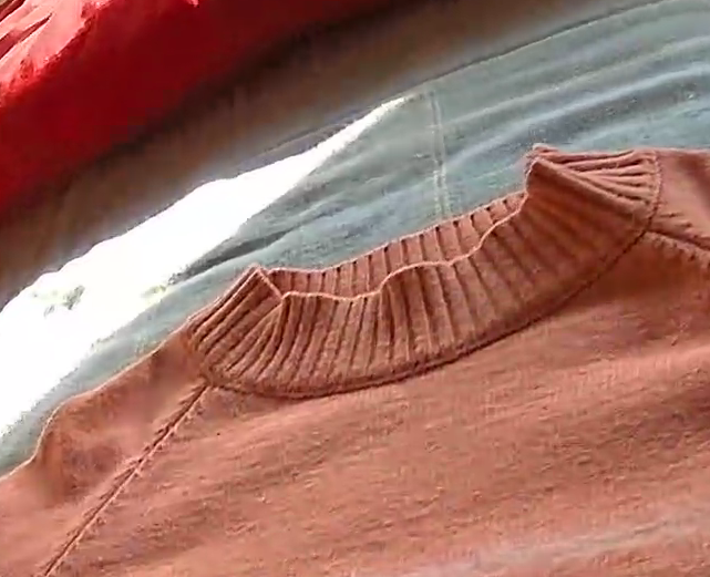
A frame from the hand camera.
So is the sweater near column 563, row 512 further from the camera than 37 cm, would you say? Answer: no
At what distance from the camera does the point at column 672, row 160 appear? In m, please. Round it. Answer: 0.29 m
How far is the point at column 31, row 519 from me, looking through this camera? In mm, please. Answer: 330 mm
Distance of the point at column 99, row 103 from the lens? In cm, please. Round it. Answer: 58 cm
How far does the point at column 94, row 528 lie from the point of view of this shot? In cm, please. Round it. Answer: 30 cm
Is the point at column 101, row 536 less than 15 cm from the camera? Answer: no
